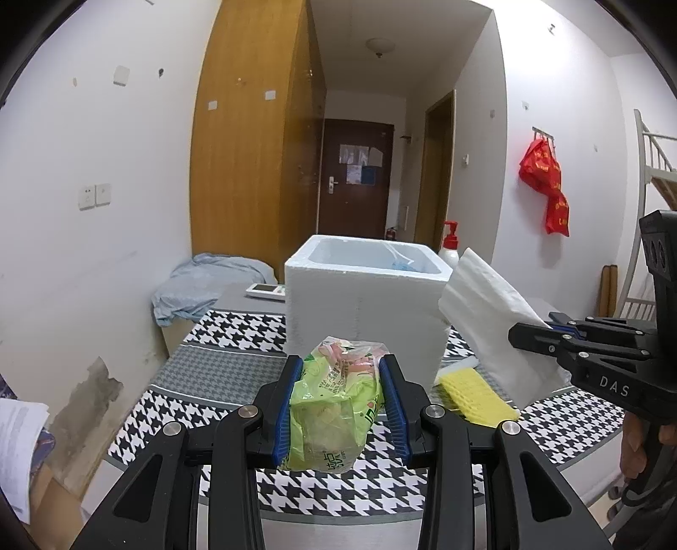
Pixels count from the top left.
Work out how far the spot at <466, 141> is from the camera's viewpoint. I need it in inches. 61.7 in
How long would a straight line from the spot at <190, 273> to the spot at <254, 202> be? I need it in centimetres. 54.1 cm
